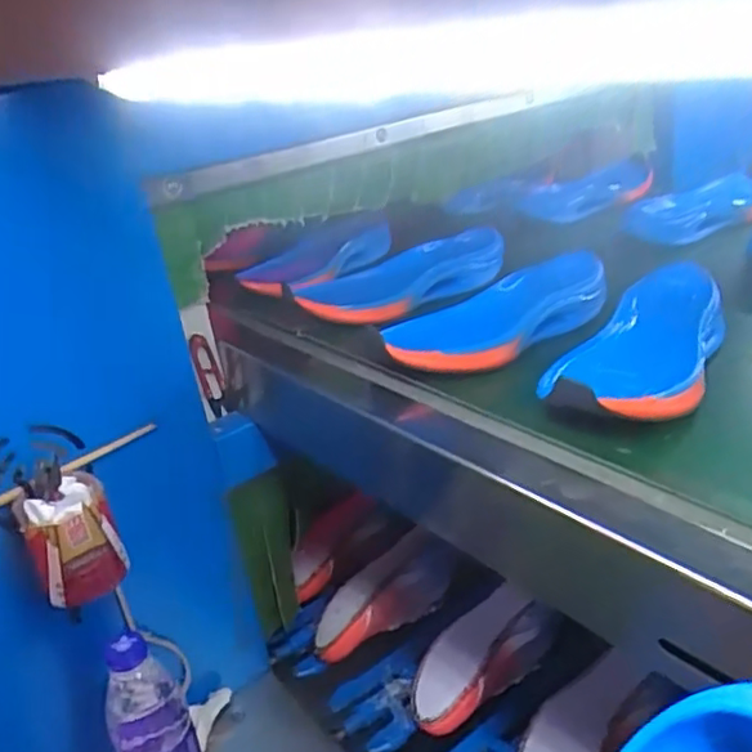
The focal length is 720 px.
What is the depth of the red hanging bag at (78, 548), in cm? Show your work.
Edge pixels: (62, 476), (108, 593)
Actual span ~ 10.1 cm
Span in pixels = sqrt((108 - 62)**2 + (593 - 476)**2) = 126 px
Distance = focal length * actual span / span in pixels = 720 * 10.1 / 126 = 57.7 cm
